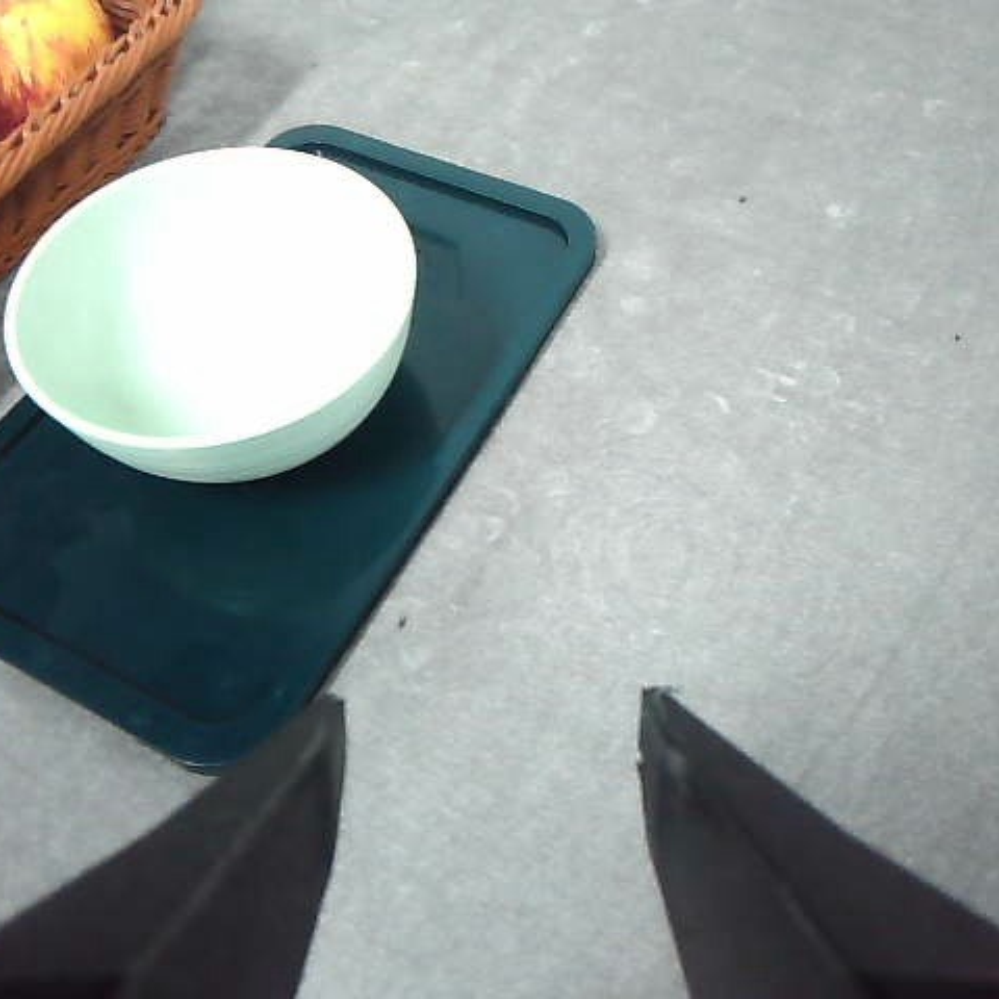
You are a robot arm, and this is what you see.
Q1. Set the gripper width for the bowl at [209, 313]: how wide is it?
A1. That'd be about 5.1 in.

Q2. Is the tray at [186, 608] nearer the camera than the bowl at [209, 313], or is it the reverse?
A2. The tray, it seems.

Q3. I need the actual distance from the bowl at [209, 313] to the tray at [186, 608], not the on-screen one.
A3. Around 4.6 in.

